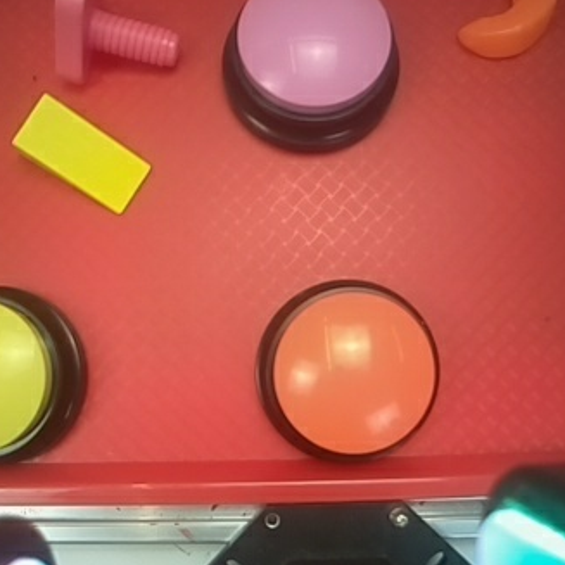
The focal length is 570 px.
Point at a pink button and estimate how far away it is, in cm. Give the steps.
Pixel: (313, 49)
Edge pixels: (235, 41), (393, 41)
Size in the image = 393 − 235 = 158 px
True size ≈ 7.1 cm
Depth = focal length × true size / size in the image = 570 × 7.1 / 158 = 25.6 cm
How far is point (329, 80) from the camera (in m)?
0.252
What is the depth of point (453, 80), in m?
0.287
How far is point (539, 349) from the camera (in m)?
0.282
